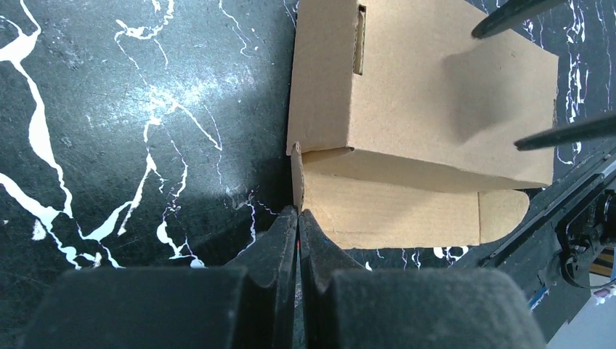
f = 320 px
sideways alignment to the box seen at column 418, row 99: right by 2.2 inches
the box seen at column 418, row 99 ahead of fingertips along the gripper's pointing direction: 1.6 inches
